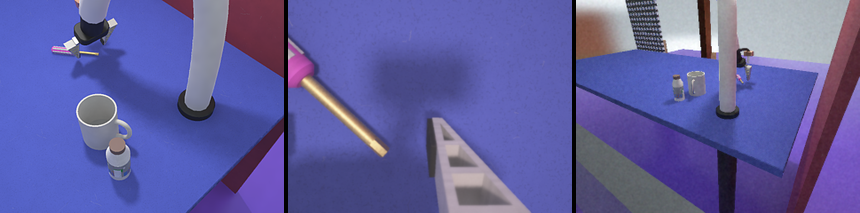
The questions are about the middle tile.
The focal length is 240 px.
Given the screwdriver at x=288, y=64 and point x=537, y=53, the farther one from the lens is point x=537, y=53.
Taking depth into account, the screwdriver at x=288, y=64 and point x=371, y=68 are 1.7 inches apart.
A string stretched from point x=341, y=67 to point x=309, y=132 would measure 1.6 inches.
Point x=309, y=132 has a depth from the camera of 5.3 inches.
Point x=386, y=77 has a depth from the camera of 5.5 inches.
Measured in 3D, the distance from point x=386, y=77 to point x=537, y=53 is 3.7 inches.
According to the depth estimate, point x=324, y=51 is 5.3 inches from the camera.
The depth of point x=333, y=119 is 5.4 inches.
